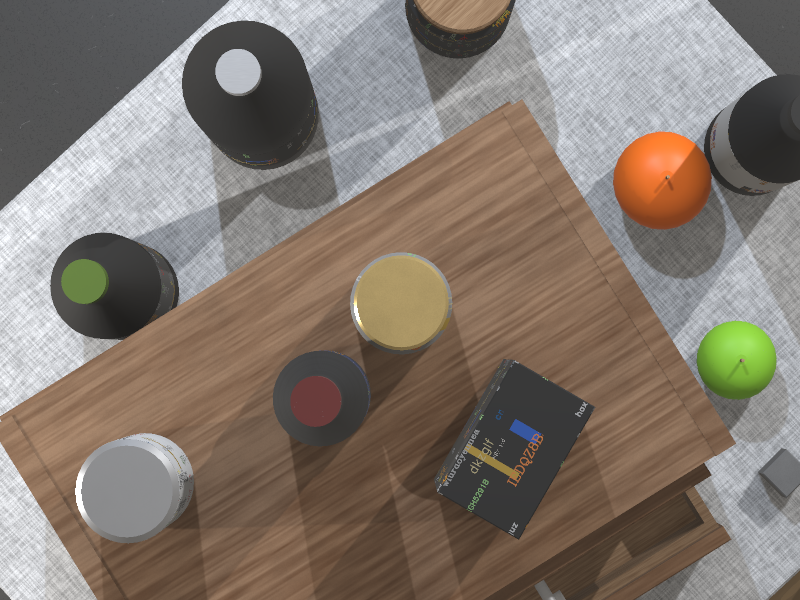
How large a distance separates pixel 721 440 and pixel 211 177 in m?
0.496

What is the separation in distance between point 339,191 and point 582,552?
403 mm

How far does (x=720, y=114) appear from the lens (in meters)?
1.976

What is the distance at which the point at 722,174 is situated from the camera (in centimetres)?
198.1

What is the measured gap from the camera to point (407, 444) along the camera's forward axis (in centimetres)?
175.5

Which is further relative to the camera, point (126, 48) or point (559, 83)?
point (126, 48)

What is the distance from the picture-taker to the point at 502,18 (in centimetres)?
190.2

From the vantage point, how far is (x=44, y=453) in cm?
175.5

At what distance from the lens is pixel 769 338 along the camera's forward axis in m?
1.991

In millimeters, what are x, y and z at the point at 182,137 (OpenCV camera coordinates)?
(-171, -128, 2029)

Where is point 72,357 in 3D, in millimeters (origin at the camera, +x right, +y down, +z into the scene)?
(-257, 45, 2026)

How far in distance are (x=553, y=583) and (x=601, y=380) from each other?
29.8 cm

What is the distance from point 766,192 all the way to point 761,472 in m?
0.217

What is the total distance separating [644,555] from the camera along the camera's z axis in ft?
6.490

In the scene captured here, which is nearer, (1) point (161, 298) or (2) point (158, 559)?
(2) point (158, 559)

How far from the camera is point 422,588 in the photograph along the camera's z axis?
69.01 inches

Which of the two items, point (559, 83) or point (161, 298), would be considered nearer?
point (161, 298)
